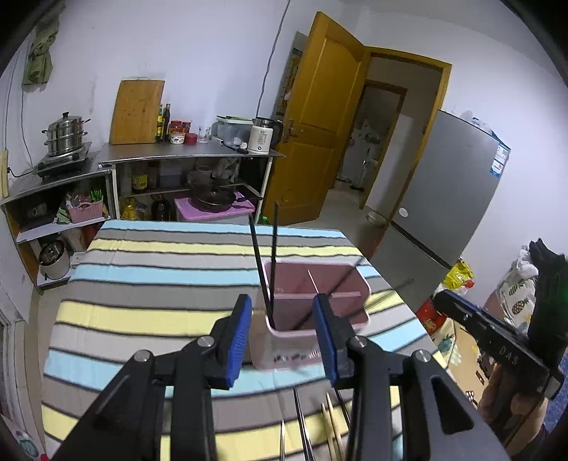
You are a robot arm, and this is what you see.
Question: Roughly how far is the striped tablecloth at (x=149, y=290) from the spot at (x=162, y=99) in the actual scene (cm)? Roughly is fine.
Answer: Close to 138 cm.

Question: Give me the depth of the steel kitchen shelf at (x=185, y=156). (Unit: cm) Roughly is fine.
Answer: 101 cm or so.

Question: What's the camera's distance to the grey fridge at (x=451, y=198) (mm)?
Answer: 891 mm, roughly.

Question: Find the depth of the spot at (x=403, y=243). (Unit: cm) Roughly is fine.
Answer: It's about 116 cm away.

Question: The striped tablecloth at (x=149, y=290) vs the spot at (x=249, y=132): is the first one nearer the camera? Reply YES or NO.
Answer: YES.

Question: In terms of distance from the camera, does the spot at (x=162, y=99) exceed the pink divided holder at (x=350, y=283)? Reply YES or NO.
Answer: YES.

